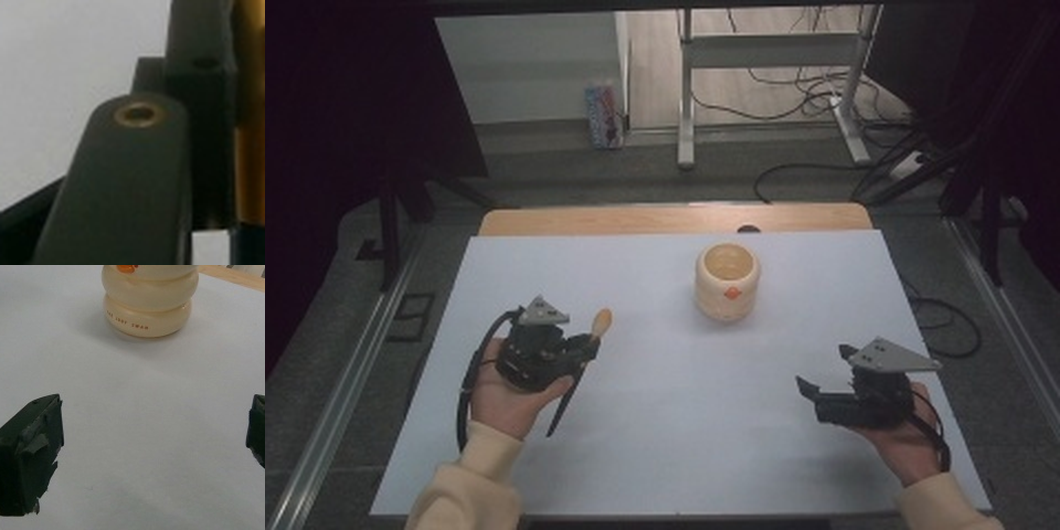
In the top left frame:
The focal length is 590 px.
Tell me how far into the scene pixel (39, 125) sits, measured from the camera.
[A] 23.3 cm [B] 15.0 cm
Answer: [A]
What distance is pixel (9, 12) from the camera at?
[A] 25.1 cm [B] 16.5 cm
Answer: [A]
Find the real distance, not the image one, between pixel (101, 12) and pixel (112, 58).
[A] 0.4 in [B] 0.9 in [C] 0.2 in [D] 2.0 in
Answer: [B]
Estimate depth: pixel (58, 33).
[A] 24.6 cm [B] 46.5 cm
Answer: [A]
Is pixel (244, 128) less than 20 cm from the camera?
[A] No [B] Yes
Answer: [B]
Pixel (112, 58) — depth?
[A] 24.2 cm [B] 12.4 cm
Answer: [A]
